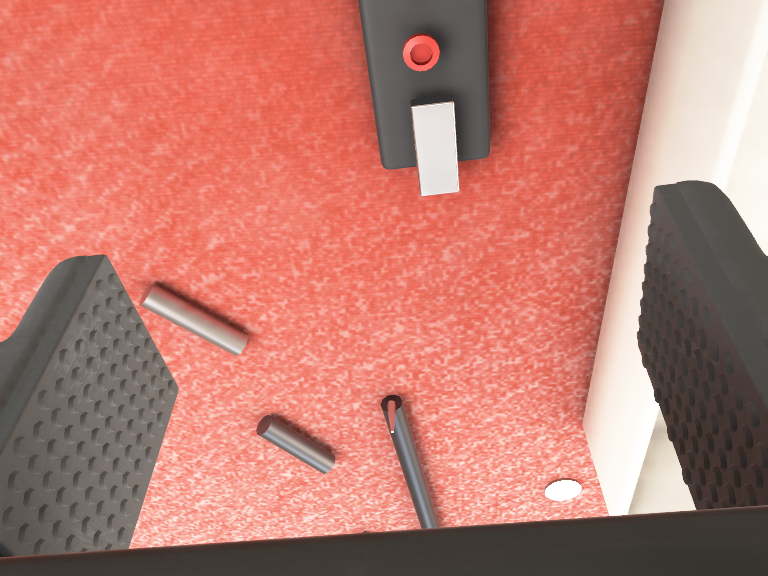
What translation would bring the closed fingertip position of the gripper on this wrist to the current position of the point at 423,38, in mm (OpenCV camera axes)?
(17, -110, 167)

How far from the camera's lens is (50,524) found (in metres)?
0.101

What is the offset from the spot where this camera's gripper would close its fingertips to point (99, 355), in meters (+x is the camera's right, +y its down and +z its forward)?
(-0.049, 0.009, -0.012)

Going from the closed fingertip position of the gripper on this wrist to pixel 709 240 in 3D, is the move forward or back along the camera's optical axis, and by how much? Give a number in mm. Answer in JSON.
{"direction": "back", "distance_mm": 31}

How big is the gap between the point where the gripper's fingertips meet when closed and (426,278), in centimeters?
29.7

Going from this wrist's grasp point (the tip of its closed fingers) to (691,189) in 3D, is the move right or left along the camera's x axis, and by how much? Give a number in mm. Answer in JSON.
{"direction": "right", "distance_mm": 48}

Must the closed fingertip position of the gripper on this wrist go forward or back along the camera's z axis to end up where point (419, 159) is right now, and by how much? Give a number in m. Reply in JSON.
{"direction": "forward", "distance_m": 0.206}

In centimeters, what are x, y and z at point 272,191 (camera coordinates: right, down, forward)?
(-6.2, -5.3, 38.3)

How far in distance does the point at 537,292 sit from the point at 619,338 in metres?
0.057

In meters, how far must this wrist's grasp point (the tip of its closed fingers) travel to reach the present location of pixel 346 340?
0.332

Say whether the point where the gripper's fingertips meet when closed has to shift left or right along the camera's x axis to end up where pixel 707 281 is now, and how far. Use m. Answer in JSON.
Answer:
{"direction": "right", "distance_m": 0.044}

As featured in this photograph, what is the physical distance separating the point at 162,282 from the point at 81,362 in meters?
0.323

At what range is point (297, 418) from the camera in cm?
51.3

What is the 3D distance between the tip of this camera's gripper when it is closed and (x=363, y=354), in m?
0.341

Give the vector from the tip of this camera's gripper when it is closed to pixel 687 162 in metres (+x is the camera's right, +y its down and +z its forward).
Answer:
(0.132, -0.057, 0.169)

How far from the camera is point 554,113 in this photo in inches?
14.01

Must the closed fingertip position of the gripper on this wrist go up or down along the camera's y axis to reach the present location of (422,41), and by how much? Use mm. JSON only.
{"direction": "up", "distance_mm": 109}

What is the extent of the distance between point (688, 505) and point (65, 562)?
0.473 metres

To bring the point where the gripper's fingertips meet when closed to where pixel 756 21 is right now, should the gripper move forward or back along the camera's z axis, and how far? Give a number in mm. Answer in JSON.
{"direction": "forward", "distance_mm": 107}

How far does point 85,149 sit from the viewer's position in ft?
1.191
